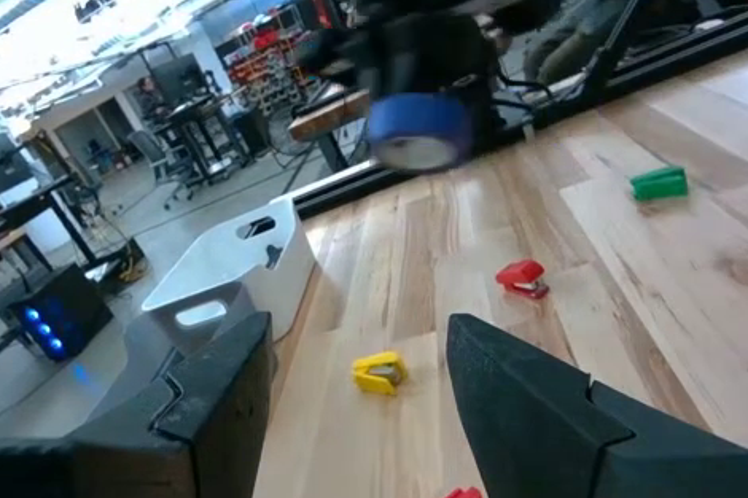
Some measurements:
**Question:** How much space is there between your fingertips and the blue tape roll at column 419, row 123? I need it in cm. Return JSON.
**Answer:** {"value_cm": 22.8}

